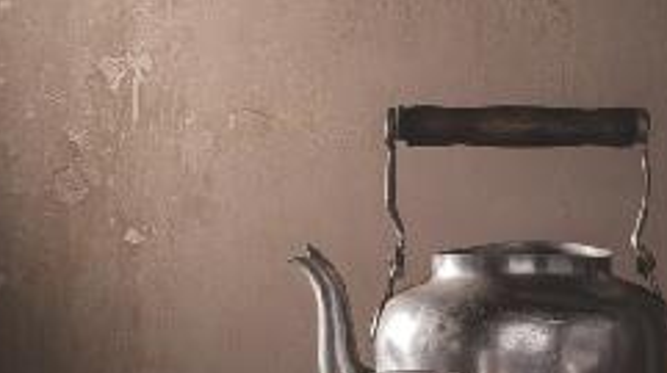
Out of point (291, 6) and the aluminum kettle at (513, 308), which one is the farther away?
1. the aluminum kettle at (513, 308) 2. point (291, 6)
2

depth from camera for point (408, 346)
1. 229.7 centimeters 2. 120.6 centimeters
2

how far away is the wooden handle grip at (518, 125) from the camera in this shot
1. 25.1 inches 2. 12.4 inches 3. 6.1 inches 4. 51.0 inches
4

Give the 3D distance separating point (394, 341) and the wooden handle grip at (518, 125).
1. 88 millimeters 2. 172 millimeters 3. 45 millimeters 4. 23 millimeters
2

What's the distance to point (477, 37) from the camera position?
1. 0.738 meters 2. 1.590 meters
2

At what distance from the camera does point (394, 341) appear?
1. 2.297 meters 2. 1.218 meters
2

